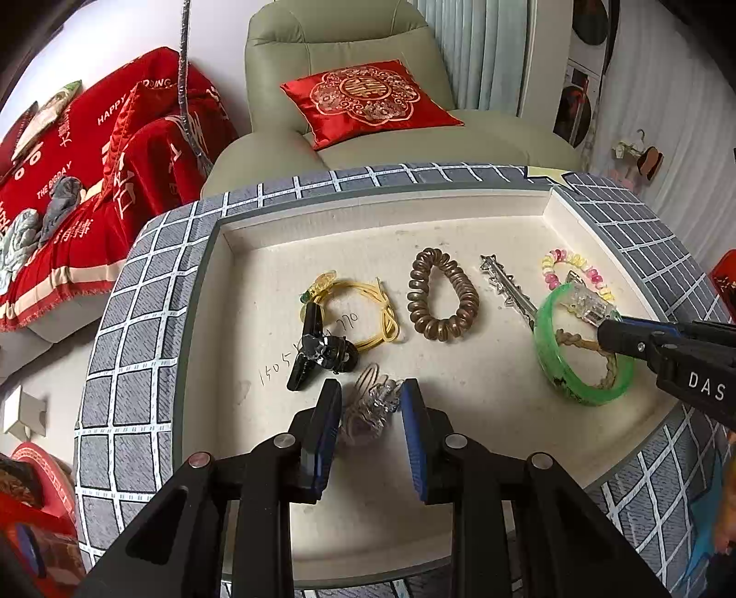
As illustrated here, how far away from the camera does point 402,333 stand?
0.152 m

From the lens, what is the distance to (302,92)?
0.629 m

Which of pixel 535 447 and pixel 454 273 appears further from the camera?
pixel 454 273

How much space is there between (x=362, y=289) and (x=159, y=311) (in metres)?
0.152

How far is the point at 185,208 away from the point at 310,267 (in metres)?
0.198

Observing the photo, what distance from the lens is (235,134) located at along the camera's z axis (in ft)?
3.400

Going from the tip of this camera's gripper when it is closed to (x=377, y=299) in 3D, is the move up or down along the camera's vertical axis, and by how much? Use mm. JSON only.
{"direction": "up", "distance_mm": 43}

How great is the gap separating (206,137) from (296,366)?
1057 millimetres

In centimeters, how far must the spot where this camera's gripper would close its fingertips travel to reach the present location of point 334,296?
6.2

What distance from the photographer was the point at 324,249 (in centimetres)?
19.5

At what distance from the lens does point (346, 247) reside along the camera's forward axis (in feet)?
0.641

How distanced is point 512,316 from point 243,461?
0.515 ft

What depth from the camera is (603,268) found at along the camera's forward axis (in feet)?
0.560

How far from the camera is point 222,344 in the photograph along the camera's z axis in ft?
0.479

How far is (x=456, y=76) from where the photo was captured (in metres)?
0.828

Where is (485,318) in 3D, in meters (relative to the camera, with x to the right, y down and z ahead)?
(0.067, 0.002, 0.156)

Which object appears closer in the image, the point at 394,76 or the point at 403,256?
the point at 403,256

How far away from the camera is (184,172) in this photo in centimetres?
49.5

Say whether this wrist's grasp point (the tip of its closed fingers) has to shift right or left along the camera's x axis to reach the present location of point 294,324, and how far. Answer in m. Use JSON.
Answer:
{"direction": "left", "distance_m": 0.043}

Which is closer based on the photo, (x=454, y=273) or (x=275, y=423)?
(x=275, y=423)

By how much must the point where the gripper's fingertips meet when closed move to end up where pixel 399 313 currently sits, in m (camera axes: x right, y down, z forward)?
(0.016, -0.035, 0.029)

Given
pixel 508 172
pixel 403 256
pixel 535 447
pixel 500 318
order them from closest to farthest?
pixel 535 447 < pixel 500 318 < pixel 403 256 < pixel 508 172

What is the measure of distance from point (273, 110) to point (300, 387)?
95.3cm

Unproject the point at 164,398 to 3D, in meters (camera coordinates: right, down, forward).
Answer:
(-0.123, 0.050, 0.131)

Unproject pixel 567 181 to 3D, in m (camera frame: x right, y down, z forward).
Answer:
(0.274, -0.186, 0.295)

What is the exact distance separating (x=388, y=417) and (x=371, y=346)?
0.124ft

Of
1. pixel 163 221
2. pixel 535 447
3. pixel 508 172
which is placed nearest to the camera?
pixel 535 447
